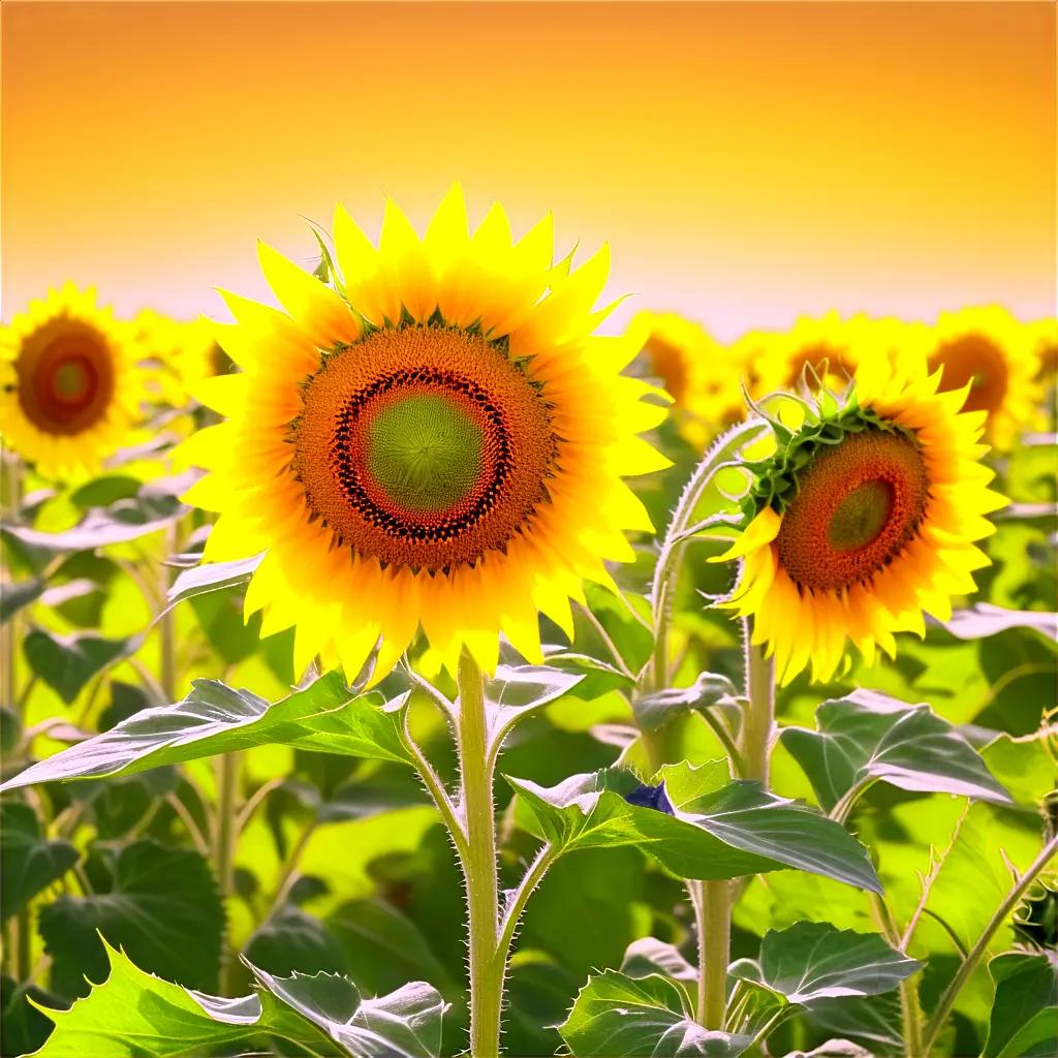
Any idea how wide the sunflower at 427,440 is? Reply in plain English.
Probably around 20.3 cm.
Give your best guess for how wide the sunflower center disk at 423,446 is. Reply in plain English.
The sunflower center disk at 423,446: about 10.5 cm.
So how far away from us is the sunflower at 427,440 in this picture? Reply in plain English.
I'd estimate 81.9 cm.
Estimate the distance between the camera and the sunflower center disk at 423,446. Reply in plain English.
Somewhere near 81.9 cm.
